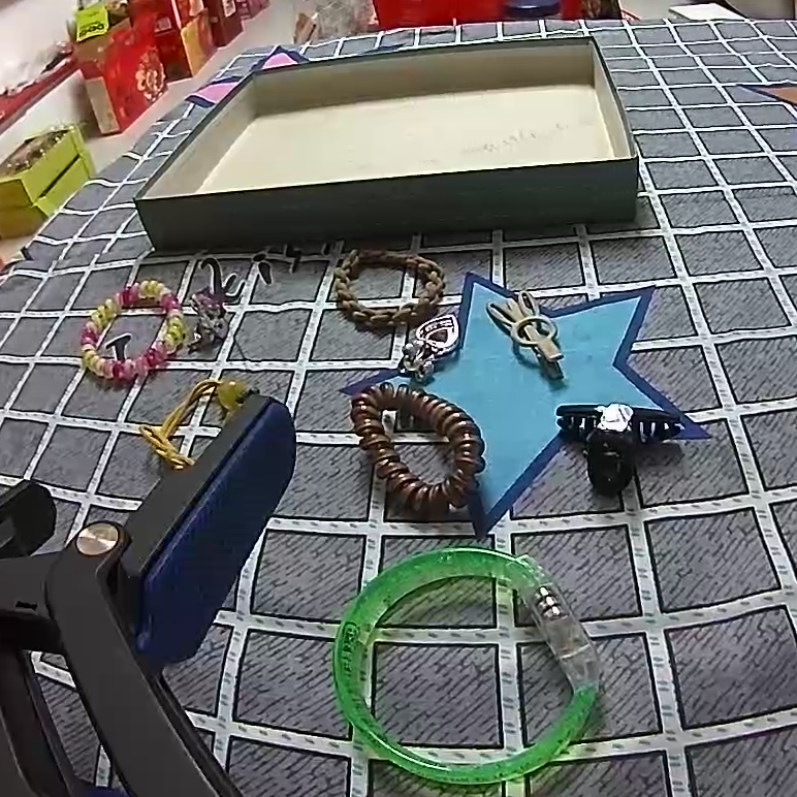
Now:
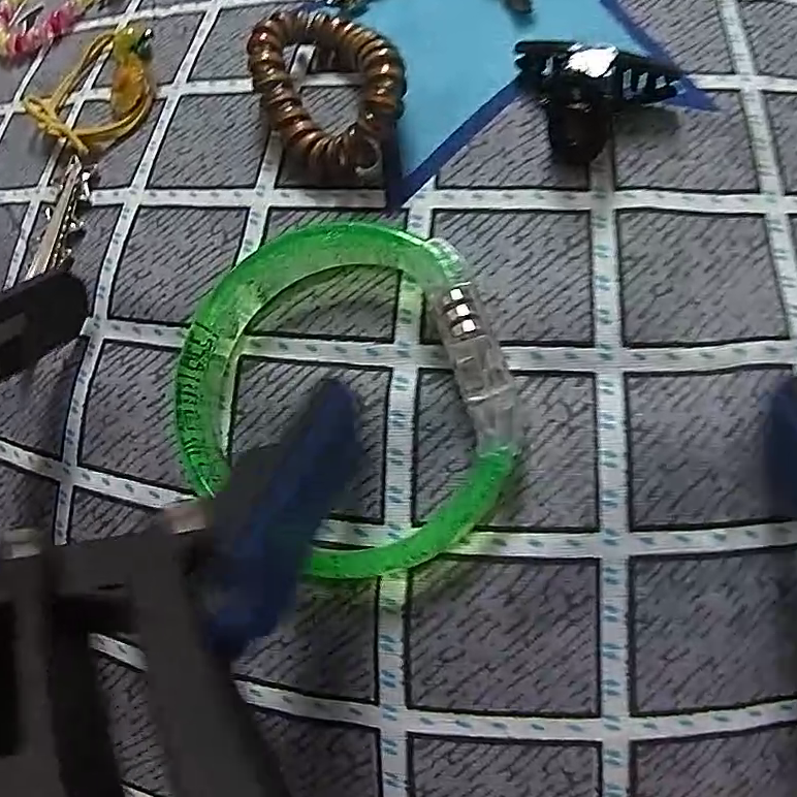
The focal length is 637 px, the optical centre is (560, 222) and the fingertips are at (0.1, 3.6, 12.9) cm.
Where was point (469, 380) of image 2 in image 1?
[559, 646]
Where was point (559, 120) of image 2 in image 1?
[596, 464]
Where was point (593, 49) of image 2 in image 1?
[614, 407]
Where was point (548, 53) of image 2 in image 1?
[581, 414]
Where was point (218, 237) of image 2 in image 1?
[342, 558]
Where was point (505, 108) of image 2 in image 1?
[554, 457]
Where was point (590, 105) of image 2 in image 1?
[617, 452]
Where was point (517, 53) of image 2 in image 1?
[558, 415]
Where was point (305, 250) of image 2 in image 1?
[421, 570]
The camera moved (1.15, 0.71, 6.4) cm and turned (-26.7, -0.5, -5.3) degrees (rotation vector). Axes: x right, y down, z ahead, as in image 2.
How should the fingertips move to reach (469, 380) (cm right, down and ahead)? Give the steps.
Same point in image 1: (559, 646)
Lens distortion: too large to triangulate
Depth ≈ 11.7 cm
Right of the camera = (x - centre x) × depth / focal length = (469 - 560) × 11.7 / 637 = -1.7 cm
Down from the camera = (y - centre y) × depth / focal length = (380 - 222) × 11.7 / 637 = 2.9 cm
Offset = (right, down, depth) - fingertips = (-1.7, 2.9, 11.7) - (0.1, 3.6, 12.9) = (-1.8, -0.7, -1.2) cm
Would the fingertips close on that exact spot? yes
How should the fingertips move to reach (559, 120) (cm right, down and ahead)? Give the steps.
Same point in image 1: (596, 464)
Lens distortion: too large to triangulate
Depth ≈ 15.3 cm
Right of the camera = (x - centre x) × depth / focal length = (559 - 560) × 15.3 / 637 = 0.0 cm
Down from the camera = (y - centre y) × depth / focal length = (120 - 222) × 15.3 / 637 = -2.4 cm
Offset = (right, down, depth) - fingertips = (0.0, -2.4, 15.3) - (0.1, 3.6, 12.9) = (-0.1, -6.0, 2.4) cm
Would the fingertips close on that exact spot? no
